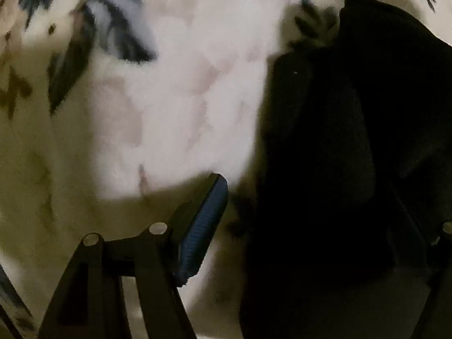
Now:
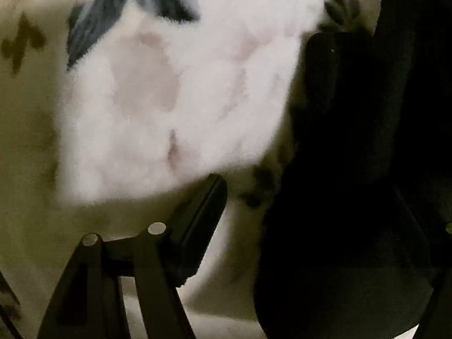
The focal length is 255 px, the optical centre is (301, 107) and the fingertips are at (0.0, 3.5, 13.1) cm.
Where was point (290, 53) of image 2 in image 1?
[256, 78]
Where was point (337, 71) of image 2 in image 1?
[304, 92]
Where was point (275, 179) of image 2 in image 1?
[254, 207]
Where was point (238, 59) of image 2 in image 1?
[198, 92]
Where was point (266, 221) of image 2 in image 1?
[248, 249]
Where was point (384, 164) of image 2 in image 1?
[368, 179]
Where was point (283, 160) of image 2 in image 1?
[259, 186]
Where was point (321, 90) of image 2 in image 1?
[285, 114]
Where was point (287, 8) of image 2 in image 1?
[249, 32]
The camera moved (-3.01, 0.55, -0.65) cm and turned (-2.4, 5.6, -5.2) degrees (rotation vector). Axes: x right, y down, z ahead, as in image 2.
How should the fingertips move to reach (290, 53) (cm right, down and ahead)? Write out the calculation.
Same point in image 1: (256, 78)
Lens distortion: small
Without the rotation = (256, 78) rotated by (2.4, -5.6, 5.2) degrees = (233, 61)
Shift in x = 233 - 290 = -57 px
Pixels from centre = 233 - 301 = -68 px
Depth = (focal length · move right - pixels from centre · move ahead) / shift = (255 · (-3.01) - (-68) · (-0.65)) / (-57) = (-767.55 - 44.2) / (-57) = -811.75 / (-57) = 14.2 cm
Right of the camera = (x - centre x) · depth / focal length = (290 - 301) · 14.2 / 255 = -0.6 cm
Down from the camera = (y - centre y) · depth / focal length = (53 - 107) · 14.2 / 255 = -3.0 cm
Offset = (right, down, depth) - fingertips = (-0.6, -3.0, 14.2) - (0.0, 3.5, 13.1) = (-0.6, -6.5, 1.1) cm
If I closed now, would that point be between the fingertips? no
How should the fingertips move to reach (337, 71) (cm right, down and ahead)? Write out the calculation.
Same point in image 1: (304, 92)
Lens distortion: small
Without the rotation = (304, 92) rotated by (2.4, -5.6, 5.2) degrees = (281, 80)
Shift in x = 281 - 337 = -56 px
Pixels from centre = 281 - 301 = -20 px
Depth = (focal length · move right - pixels from centre · move ahead) / shift = (255 · (-3.01) - (-20) · (-0.65)) / (-56) = (-767.55 - 13) / (-56) = -780.55 / (-56) = 13.9 cm
Right of the camera = (x - centre x) · depth / focal length = (337 - 301) · 13.9 / 255 = 2.0 cm
Down from the camera = (y - centre y) · depth / focal length = (71 - 107) · 13.9 / 255 = -2.0 cm
Offset = (right, down, depth) - fingertips = (2.0, -2.0, 13.9) - (0.0, 3.5, 13.1) = (2.0, -5.5, 0.8) cm
If I closed now, would that point be between the fingertips? no
